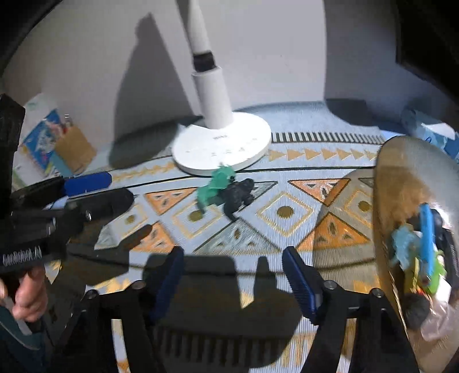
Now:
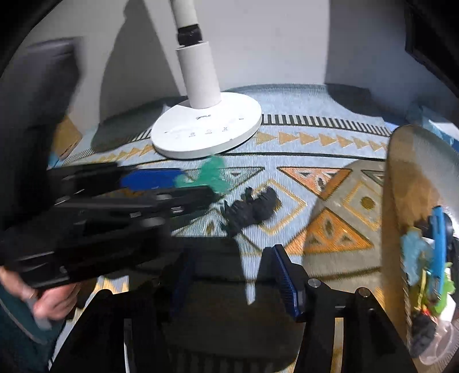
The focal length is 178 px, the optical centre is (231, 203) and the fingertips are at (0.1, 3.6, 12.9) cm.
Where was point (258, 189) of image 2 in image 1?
[273, 200]
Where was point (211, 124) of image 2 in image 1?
[228, 144]
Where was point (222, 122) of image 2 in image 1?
[238, 142]
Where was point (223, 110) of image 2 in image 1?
[238, 131]
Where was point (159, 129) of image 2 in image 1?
[180, 148]
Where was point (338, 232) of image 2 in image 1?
[340, 231]
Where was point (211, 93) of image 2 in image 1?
[225, 114]
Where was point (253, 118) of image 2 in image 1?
[265, 138]
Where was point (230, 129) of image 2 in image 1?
[246, 149]
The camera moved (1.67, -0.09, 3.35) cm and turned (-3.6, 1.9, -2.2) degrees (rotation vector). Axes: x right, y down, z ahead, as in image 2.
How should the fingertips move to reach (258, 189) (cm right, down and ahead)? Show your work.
In image 1: (273, 200)
Lens distortion: small
Without the rotation = (273, 200) rotated by (3.6, -1.9, 2.2) degrees = (267, 190)
Parallax in x = 267 - 258 = 9 px, too small to triangulate
Depth by eye ~ 16.1 cm
Right of the camera = (x - centre x) * depth / focal length = (258 - 231) * 16.1 / 178 = 2.4 cm
Down from the camera = (y - centre y) * depth / focal length = (189 - 203) * 16.1 / 178 = -1.3 cm
From the fingertips = (right, down, depth) - fingertips = (2.4, -1.3, 16.1) - (0.1, 3.6, 12.9) = (2.3, -4.9, 3.2) cm
If I closed now, would that point be between the fingertips? no
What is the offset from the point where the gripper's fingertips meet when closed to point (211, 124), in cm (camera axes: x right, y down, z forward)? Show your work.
In image 1: (228, 144)
Lens distortion: too large to triangulate
Depth by eye ~ 20.3 cm
Right of the camera ~ -2.5 cm
Down from the camera ~ -9.8 cm
From the fingertips = (right, down, depth) - fingertips = (-2.5, -9.8, 20.3) - (0.1, 3.6, 12.9) = (-2.6, -13.4, 7.4) cm
If I closed now, would that point be between the fingertips? no
